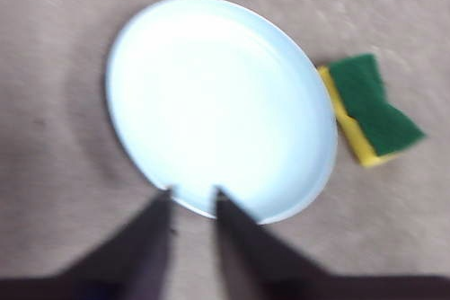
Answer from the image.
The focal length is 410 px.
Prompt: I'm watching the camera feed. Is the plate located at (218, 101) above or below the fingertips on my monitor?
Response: above

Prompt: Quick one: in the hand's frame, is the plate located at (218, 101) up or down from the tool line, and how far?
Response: down: 0.040m

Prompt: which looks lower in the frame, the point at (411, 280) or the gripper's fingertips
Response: the point at (411, 280)

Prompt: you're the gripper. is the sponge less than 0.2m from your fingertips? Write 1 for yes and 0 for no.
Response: 0

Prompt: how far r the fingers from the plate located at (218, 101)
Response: 0.232m

